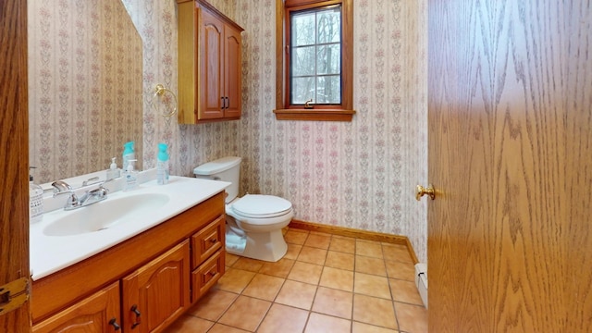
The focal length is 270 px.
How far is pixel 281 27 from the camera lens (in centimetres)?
255

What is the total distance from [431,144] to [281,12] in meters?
2.21

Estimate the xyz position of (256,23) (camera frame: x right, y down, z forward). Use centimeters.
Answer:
(-38, -139, 265)

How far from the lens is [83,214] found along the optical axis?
1218 millimetres

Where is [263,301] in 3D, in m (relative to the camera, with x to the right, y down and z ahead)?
(-0.20, 0.82, 1.66)

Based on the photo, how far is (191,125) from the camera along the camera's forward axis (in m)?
2.18

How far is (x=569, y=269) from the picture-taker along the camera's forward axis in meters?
0.32

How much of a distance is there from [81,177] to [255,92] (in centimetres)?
173

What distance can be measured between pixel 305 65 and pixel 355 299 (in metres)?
2.06

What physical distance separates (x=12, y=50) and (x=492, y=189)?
749 millimetres

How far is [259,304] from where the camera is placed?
1.62 m

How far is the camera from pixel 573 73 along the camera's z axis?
31 centimetres

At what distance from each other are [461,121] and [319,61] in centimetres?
214

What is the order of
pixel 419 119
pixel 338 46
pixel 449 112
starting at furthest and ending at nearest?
1. pixel 338 46
2. pixel 419 119
3. pixel 449 112

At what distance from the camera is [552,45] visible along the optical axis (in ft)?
1.13

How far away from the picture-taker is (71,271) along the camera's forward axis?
827 millimetres

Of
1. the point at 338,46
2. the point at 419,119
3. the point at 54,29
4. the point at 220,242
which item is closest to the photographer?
the point at 54,29

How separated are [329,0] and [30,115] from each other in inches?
91.1

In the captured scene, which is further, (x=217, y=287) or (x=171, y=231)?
(x=217, y=287)

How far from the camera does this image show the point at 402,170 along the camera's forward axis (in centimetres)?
234

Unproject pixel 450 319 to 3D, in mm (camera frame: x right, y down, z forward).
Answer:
(408, 406, 719)

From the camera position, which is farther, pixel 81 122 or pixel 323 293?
pixel 323 293

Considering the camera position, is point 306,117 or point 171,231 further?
point 306,117
